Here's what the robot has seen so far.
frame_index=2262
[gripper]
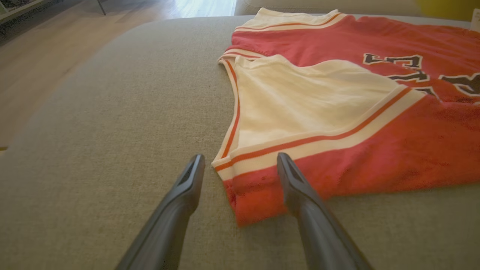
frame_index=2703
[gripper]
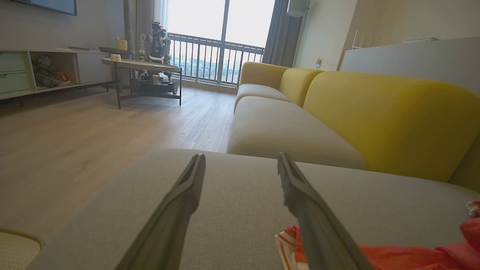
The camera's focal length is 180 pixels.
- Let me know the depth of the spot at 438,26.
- 41.0 in
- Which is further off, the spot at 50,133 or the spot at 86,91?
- the spot at 86,91
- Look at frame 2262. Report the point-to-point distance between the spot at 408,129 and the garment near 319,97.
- 2.7 in
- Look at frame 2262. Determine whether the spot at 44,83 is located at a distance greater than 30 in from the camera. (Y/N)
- Y
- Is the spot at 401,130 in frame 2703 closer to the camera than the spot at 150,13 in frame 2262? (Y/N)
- Y
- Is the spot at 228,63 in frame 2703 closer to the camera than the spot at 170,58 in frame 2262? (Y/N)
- N
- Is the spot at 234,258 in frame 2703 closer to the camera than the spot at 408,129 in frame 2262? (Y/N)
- N
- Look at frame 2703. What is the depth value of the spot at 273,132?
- 31.4 in
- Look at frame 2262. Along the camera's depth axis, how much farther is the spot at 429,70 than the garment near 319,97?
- 1.2 in
